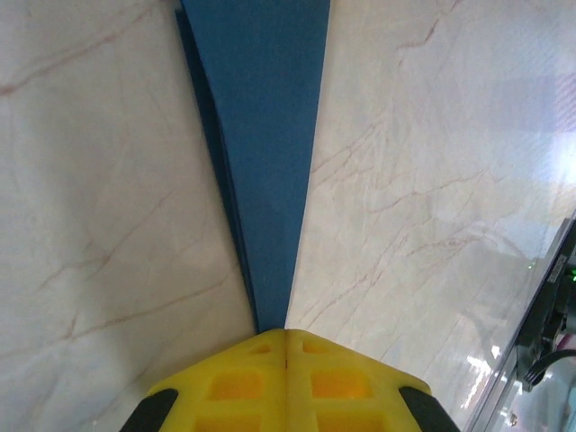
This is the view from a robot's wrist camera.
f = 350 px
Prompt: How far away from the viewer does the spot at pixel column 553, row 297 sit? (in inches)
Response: Approximately 12.7 in

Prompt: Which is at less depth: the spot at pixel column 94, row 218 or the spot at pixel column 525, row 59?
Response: The spot at pixel column 94, row 218

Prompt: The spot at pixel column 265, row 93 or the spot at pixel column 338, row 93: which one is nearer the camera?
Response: The spot at pixel column 265, row 93

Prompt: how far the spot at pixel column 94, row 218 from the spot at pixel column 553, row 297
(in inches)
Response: Approximately 15.5 in

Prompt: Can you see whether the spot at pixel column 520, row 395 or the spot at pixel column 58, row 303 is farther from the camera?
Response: The spot at pixel column 520, row 395

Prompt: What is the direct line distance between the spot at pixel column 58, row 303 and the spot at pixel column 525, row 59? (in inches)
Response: Approximately 9.5 in

